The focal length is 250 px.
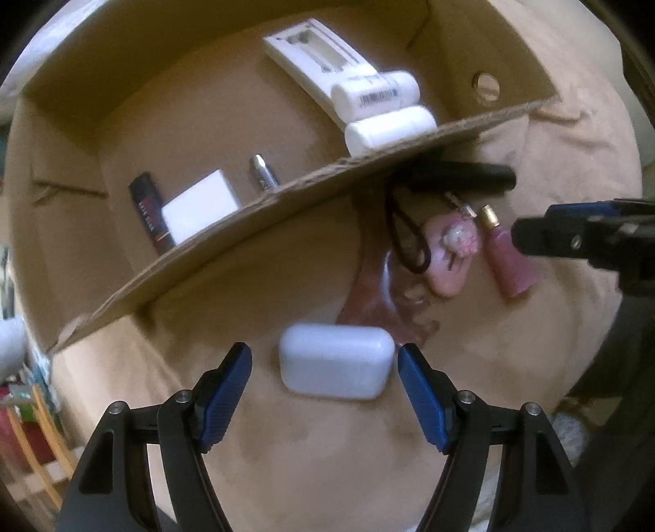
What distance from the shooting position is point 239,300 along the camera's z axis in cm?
13.9

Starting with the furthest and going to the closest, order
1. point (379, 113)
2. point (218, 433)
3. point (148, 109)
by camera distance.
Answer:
point (148, 109), point (379, 113), point (218, 433)

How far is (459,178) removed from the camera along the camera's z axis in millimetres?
134

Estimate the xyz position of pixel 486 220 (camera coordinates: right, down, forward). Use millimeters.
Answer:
(107, -38, 139)

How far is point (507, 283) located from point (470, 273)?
0.03m

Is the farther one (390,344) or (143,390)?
(143,390)

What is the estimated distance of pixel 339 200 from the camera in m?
0.14

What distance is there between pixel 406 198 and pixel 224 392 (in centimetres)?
13.9

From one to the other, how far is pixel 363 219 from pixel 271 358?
95 mm

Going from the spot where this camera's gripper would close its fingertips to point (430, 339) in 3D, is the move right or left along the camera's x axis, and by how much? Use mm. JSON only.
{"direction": "right", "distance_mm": 60}

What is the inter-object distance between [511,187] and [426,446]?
185 mm

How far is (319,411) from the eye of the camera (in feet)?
0.43

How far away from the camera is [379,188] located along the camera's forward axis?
14.3cm

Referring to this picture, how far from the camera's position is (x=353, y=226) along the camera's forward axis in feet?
0.46

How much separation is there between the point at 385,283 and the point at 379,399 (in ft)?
0.22

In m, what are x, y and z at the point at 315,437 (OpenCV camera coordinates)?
(-0.005, 0.094, 0.128)

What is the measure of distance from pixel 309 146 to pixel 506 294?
6.24 inches

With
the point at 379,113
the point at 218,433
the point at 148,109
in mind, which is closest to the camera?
the point at 218,433

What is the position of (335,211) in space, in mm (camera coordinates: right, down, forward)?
(6, -39, 143)

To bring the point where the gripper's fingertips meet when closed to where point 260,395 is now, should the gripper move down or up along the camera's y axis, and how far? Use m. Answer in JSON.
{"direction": "down", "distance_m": 0.033}

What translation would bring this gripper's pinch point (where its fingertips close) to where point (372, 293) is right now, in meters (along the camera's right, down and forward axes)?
(0.026, -0.027, 0.006)

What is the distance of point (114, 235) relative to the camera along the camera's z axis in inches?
5.24

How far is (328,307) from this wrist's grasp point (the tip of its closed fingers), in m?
0.02

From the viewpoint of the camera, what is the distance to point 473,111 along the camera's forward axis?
0.13 metres

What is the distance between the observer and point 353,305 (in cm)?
13.6

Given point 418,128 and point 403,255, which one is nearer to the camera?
point 418,128

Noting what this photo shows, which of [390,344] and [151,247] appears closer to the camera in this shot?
[390,344]
